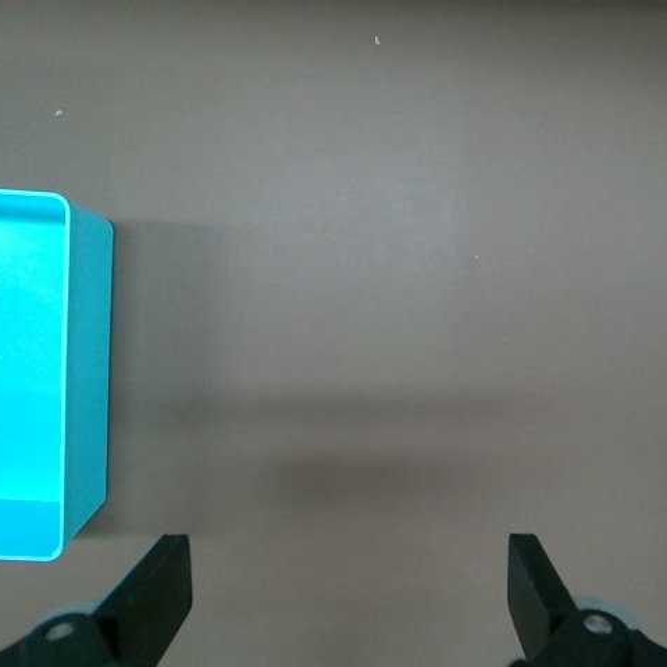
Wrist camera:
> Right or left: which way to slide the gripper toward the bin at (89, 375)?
Left
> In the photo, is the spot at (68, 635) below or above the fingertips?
Below
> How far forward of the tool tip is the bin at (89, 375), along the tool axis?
34 cm
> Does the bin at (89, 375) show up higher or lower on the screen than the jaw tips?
Higher
